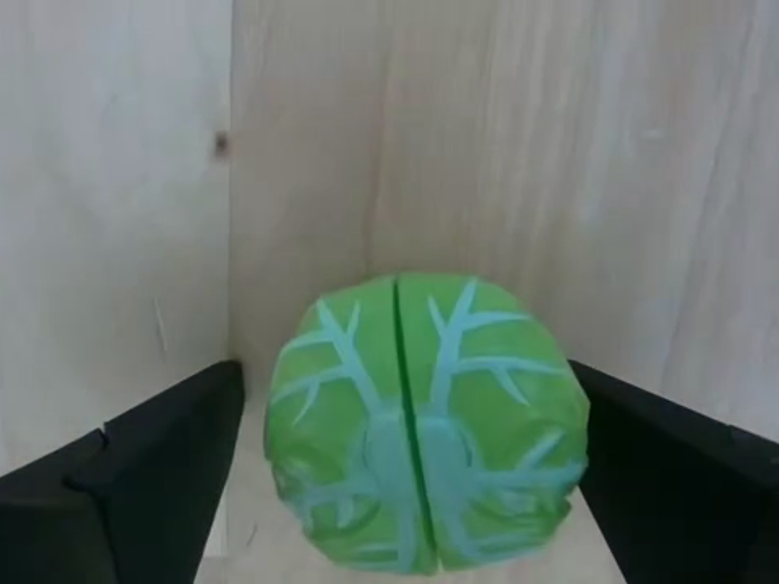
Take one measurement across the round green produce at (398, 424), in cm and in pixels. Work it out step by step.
Physical size ≈ 4.9 cm
Opposite edges: (265, 424), (586, 424)
Size in the image = 586 - 265 = 321 px
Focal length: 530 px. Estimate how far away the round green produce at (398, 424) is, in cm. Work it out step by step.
Depth = focal length · physical size / size in the image = 530 · 4.9 / 321 = 8.1 cm
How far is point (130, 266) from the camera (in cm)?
10.0
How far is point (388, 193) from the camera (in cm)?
9.8
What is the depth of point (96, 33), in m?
0.089
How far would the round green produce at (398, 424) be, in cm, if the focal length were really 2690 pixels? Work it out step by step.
Depth = focal length · physical size / size in the image = 2690 · 4.9 / 321 = 41.1 cm
